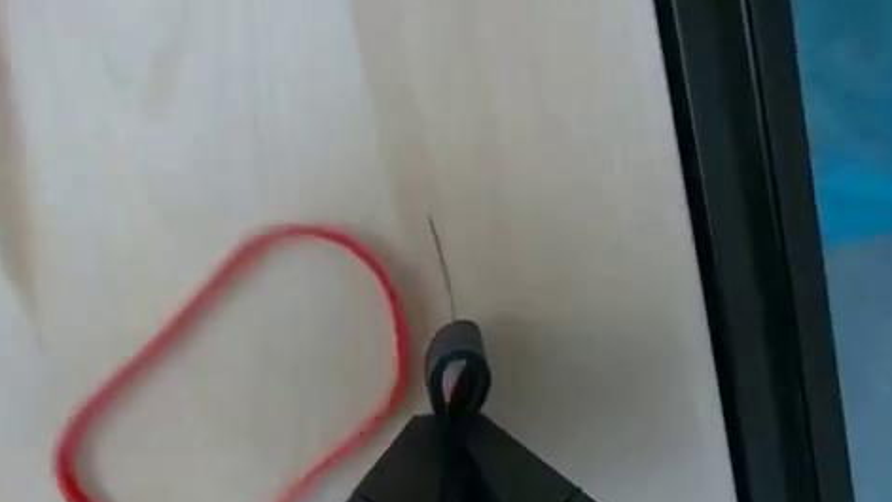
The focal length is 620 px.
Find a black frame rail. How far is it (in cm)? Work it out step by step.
Position in the image: (724, 29)
Edge pixels: (704, 286), (823, 266)
Apparent span = √((823 - 704)² + (286 - 266)²) = 121 px
Physical span ≈ 2.1 cm
Depth = focal length × physical span / apparent span = 620 × 2.1 / 121 = 10.8 cm
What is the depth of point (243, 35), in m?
0.105
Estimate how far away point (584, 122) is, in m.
0.107
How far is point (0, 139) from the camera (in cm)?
10.9
